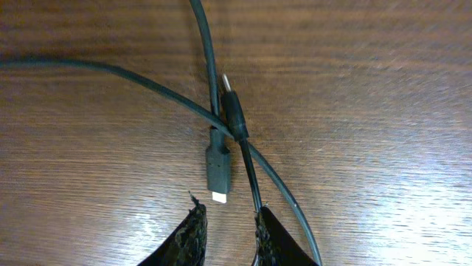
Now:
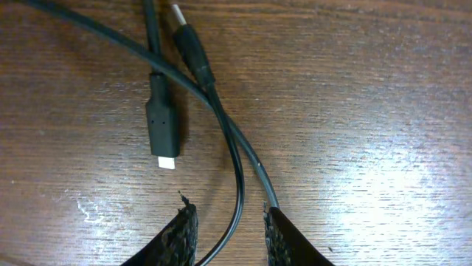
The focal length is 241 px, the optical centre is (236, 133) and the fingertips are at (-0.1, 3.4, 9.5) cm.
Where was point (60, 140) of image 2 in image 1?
[139, 172]
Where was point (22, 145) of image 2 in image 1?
[111, 175]
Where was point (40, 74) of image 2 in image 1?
[130, 122]
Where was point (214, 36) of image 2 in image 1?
[266, 92]
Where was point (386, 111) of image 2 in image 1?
[421, 151]
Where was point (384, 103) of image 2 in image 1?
[418, 145]
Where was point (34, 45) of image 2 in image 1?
[129, 101]
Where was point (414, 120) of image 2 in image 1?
[450, 160]
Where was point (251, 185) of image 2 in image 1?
[290, 216]
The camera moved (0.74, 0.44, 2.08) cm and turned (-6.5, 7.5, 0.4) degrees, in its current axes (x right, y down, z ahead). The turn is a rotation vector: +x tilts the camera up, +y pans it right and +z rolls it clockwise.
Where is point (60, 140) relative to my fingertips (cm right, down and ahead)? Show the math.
In image 1: (139, 172)
Lens distortion: small
With the camera's turn undone = (139, 172) rotated by (6.5, -7.5, -0.4) degrees = (102, 147)
Disparity in x = 102 − 60 = 42 px
Pixels from centre = 102 − 236 = -134 px
Depth = (focal length × move right − pixels from centre × move ahead) ÷ disparity = (241 × 0.74 − (-134) × 2.08) ÷ 42 = (178.34 − (-278.72)) ÷ 42 = 457.06 ÷ 42 = 10.9 cm
Right of the camera = (x − centre x) × depth ÷ focal length = (60 − 236) × 10.9 ÷ 241 = -8.0 cm
Down from the camera = (y − centre y) × depth ÷ focal length = (140 − 133) × 10.9 ÷ 241 = 0.3 cm
Offset = (right, down, depth) − fingertips = (-8.0, 0.3, 10.9) − (-0.1, 3.4, 9.5) = (-7.9, -3.1, 1.4) cm
Would the fingertips close on that exact spot? no
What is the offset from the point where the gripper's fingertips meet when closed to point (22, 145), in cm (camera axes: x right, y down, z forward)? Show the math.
In image 1: (111, 175)
Lens distortion: small
With the camera's turn undone = (111, 175) rotated by (6.5, -7.5, -0.4) degrees = (70, 151)
Disparity in x = 70 − 22 = 48 px
Pixels from centre = 70 − 236 = -166 px
Depth = (focal length × move right − pixels from centre × move ahead) ÷ disparity = (241 × 0.74 − (-166) × 2.08) ÷ 48 = (178.34 − (-345.28)) ÷ 48 = 523.62 ÷ 48 = 10.9 cm
Right of the camera = (x − centre x) × depth ÷ focal length = (22 − 236) × 10.9 ÷ 241 = -9.7 cm
Down from the camera = (y − centre y) × depth ÷ focal length = (145 − 133) × 10.9 ÷ 241 = 0.5 cm
Offset = (right, down, depth) − fingertips = (-9.7, 0.5, 10.9) − (-0.1, 3.4, 9.5) = (-9.6, -2.9, 1.4) cm
Would the fingertips close on that exact spot? no
